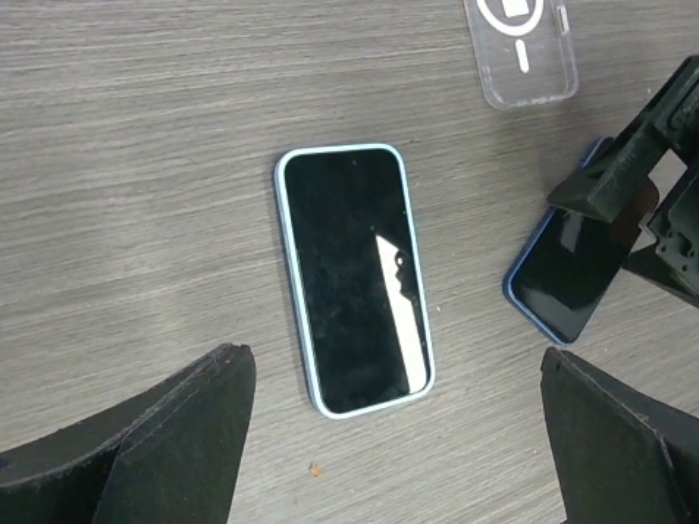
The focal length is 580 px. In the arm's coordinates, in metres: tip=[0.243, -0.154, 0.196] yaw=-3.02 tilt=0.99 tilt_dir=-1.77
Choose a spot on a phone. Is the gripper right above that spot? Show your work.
Phone: pixel (344, 207)
Spot straight below the gripper: (255, 335)
Gap right in the picture ≈ 0.046 m
Gap up in the picture ≈ 0.071 m
Picture right, in the arm's axes = (cos(yaw), sin(yaw)) = (cos(-3.02), sin(-3.02)) = (-0.993, -0.121)
Picture up, in the arm's axes = (-sin(yaw), cos(yaw)) = (0.121, -0.993)
Move = gap right * picture right + gap up * picture up = 0.046 * (-0.993, -0.121) + 0.071 * (0.121, -0.993) = (-0.037, -0.076) m
New position = tip + move = (0.243, -0.154) + (-0.037, -0.076) = (0.206, -0.230) m
Distance to move = sqrt((-0.037)^2 + (-0.076)^2) = 0.085 m
Lined up (within 0.02 m)? 0.085 >= 0.02, so no
